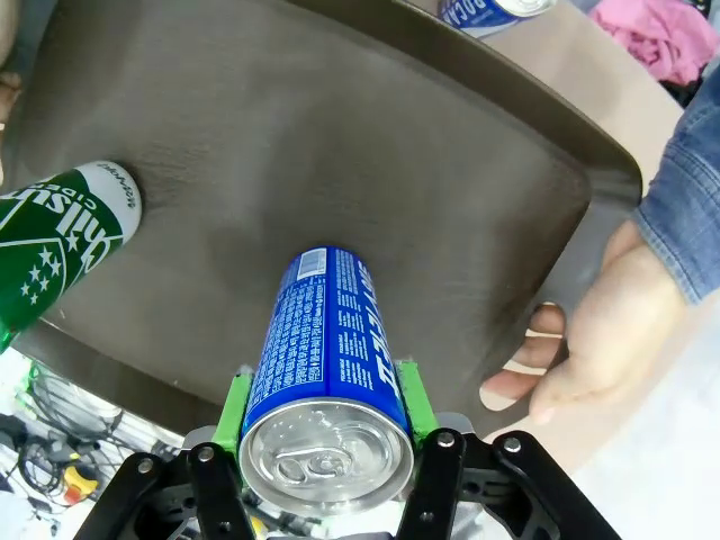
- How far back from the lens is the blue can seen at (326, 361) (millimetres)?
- Close to 115 millimetres.
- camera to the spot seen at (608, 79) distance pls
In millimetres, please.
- I'd estimate 318 millimetres.
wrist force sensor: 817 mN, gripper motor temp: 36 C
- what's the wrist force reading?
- The wrist force sensor reads 817 mN.
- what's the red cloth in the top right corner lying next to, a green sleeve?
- The cloth there is pink, and the sleeve near it is blue denim.
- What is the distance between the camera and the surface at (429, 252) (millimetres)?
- Maybe 231 millimetres.
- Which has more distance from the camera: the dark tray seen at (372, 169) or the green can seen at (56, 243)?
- The dark tray, I'd say.
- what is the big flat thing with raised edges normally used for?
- Carrying or holding items.
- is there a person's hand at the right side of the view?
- Yes, a hand is gripping the tray's edge on the right.
